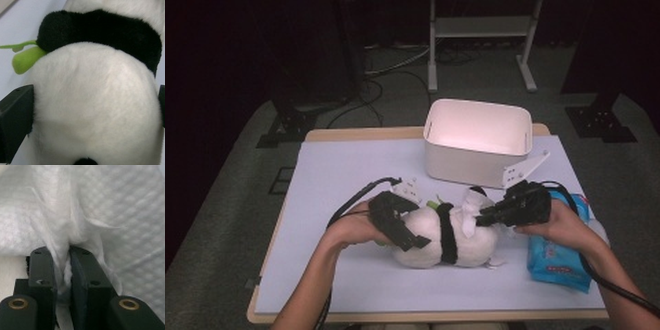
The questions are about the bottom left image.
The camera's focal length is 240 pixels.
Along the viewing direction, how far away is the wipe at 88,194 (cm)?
roughly 9.9 cm

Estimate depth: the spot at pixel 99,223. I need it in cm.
roughly 10.0 cm

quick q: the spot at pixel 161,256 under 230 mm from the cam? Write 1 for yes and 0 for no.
1

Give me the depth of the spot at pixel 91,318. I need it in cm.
roughly 7.8 cm

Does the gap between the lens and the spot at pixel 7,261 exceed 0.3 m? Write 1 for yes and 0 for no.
0

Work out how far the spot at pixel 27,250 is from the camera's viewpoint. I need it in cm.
roughly 10.9 cm

